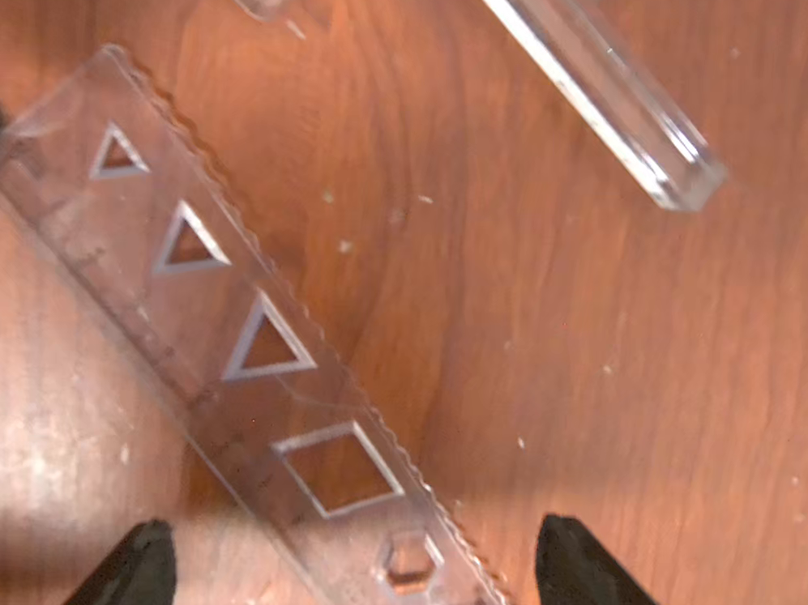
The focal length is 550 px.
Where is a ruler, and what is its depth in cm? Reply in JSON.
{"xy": [107, 184], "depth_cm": 9.4}
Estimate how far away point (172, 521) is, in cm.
10.6
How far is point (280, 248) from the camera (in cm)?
10.1
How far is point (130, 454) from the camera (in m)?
0.102
